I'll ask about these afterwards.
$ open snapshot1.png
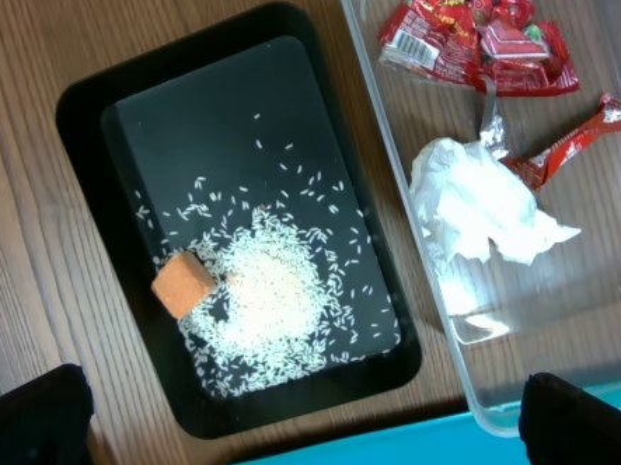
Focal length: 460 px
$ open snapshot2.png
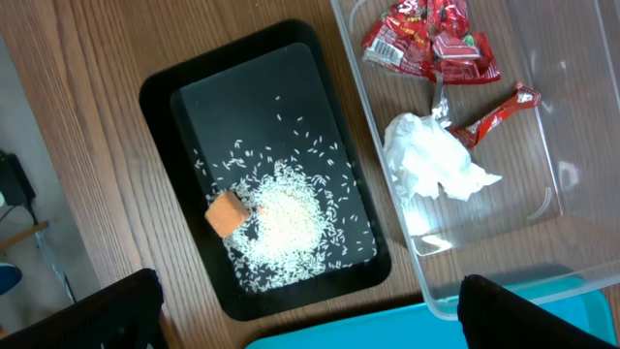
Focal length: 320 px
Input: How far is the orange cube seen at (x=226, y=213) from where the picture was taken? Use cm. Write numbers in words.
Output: Thirty-three centimetres.
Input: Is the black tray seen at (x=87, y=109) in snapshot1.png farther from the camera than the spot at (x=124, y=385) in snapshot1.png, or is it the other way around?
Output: The spot at (x=124, y=385) in snapshot1.png.
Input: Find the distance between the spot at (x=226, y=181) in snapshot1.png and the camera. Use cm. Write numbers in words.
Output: Thirty-four centimetres.
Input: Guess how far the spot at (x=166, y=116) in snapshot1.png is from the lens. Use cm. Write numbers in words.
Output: Thirty-four centimetres.
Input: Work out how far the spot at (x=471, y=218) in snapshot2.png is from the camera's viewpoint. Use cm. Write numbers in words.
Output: Thirty-three centimetres.
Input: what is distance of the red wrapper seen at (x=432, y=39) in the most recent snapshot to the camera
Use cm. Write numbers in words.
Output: Twenty-nine centimetres.
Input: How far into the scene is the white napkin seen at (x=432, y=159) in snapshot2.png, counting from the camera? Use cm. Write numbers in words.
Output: Twenty-seven centimetres.
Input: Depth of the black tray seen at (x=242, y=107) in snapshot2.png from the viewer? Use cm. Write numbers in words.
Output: Thirty-four centimetres.
